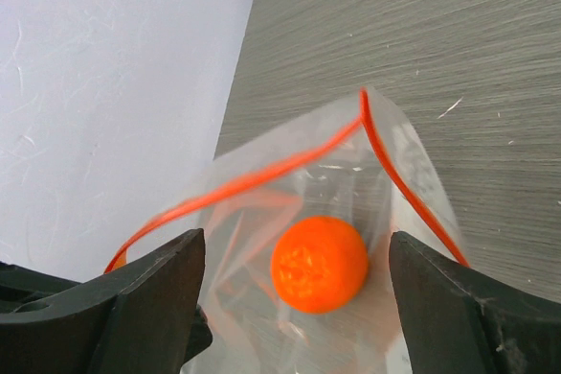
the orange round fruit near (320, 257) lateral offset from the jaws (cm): right 1.7
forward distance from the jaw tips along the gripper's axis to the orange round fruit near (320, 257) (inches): 2.9
